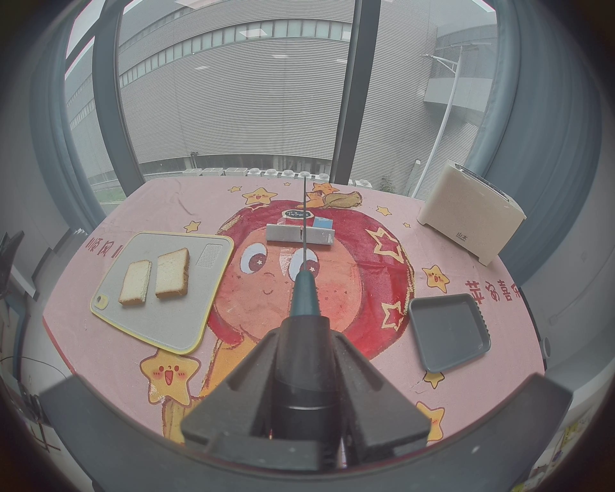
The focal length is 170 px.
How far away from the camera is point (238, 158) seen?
2.762ft

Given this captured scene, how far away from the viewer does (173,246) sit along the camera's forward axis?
25.4 centimetres

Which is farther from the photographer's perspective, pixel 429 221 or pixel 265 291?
pixel 429 221

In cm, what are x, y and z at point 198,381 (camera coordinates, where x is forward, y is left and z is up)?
(13.1, 12.1, -15.0)

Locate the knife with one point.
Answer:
[304,291]

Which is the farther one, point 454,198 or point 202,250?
point 454,198

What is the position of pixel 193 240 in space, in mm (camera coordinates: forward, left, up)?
(267, 209, 9)

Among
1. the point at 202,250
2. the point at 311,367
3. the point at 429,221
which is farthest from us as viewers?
the point at 429,221

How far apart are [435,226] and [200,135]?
1156mm

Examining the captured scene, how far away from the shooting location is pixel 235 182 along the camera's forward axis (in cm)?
42.9

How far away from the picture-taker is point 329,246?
11.35 inches

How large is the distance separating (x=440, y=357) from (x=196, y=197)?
1.880 feet

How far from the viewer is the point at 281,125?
709mm

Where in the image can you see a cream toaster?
(471,212)

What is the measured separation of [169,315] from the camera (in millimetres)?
173

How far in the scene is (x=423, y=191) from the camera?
84.6cm

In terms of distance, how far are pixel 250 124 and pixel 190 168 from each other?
0.513 metres

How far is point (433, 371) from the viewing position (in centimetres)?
13.9

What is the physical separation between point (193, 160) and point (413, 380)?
1.297 metres
